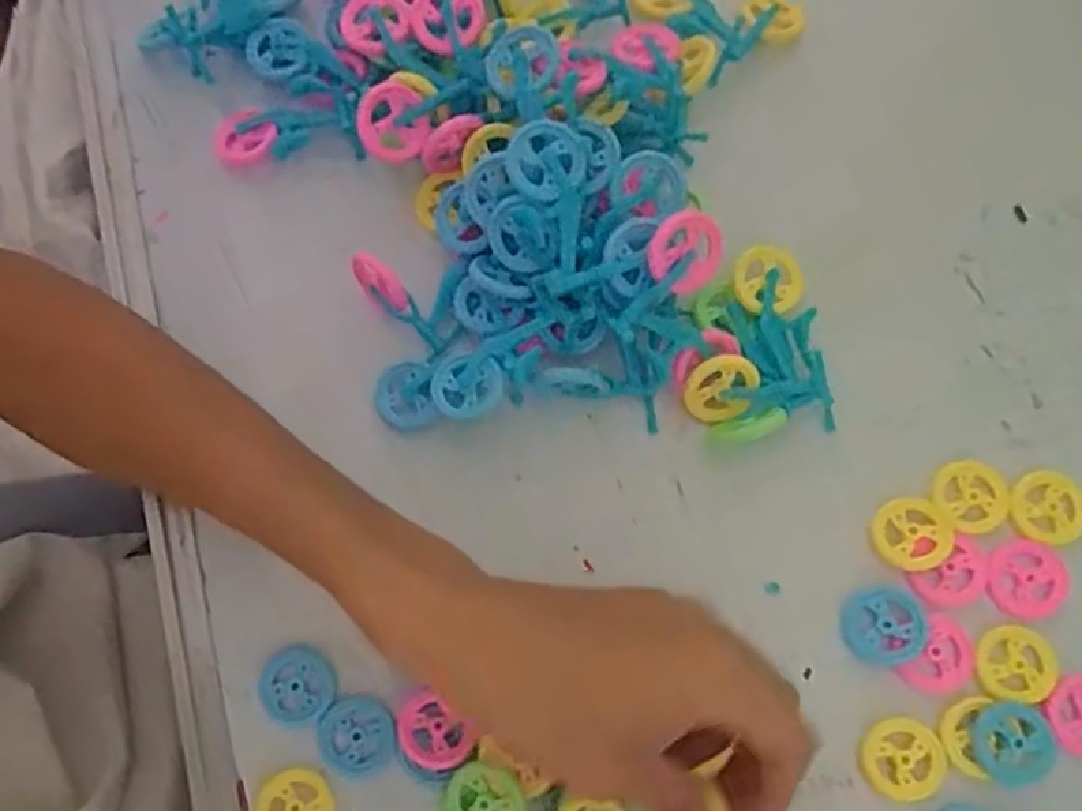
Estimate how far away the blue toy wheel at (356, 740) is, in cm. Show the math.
Endpoints: (356, 694), (356, 777)
Actual size ≈ 3.2 cm
Size in the image = 777 − 694 = 83 px
Focal length ≈ 840 px
Depth = focal length × actual size / size in the image = 840 × 3.2 / 83 = 32.4 cm
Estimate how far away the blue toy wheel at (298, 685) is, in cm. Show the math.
Endpoints: (298, 644), (298, 727)
Actual size ≈ 3.3 cm
Size in the image = 727 − 644 = 83 px
Depth = focal length × actual size / size in the image = 840 × 3.3 / 83 = 33.4 cm
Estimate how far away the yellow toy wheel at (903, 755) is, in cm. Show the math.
Endpoints: (858, 761), (948, 762)
Actual size ≈ 3.4 cm
Size in the image = √((948 − 858)² + (762 − 761)²) = 90 px
Depth = focal length × actual size / size in the image = 840 × 3.4 / 90 = 31.7 cm
